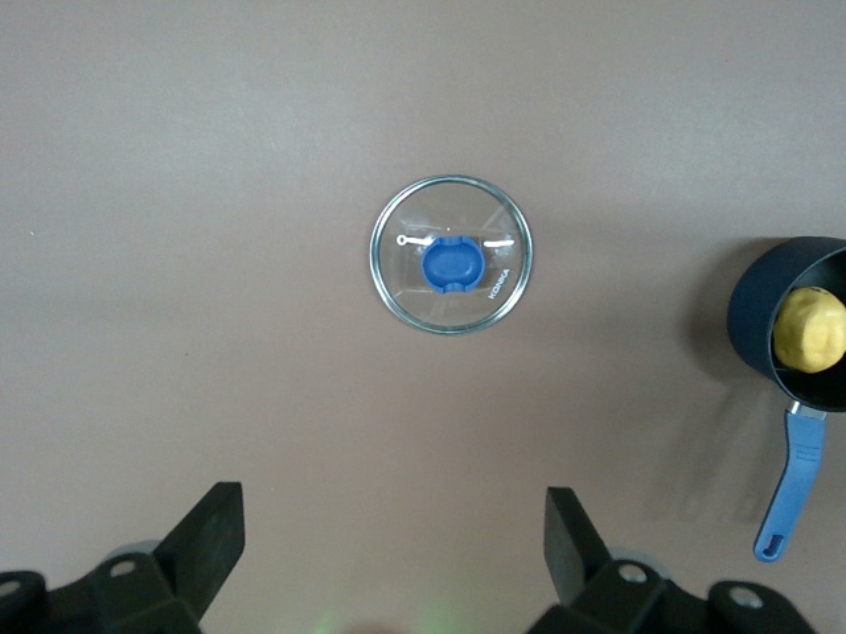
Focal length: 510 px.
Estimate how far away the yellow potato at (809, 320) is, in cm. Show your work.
Real size ≈ 8.8 cm
Endpoints: (809, 287), (809, 373)
Apparent size = 373 - 287 = 86 px
Distance from the camera = focal length · real size / apparent size = 510 · 8.8 / 86 = 52.2 cm
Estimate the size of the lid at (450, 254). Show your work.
Real size ≈ 17.3 cm
Endpoints: (370, 254), (532, 254)
Apparent size = 532 - 370 = 162 px
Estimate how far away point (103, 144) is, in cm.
53.0
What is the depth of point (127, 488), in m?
0.64
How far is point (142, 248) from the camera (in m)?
0.56
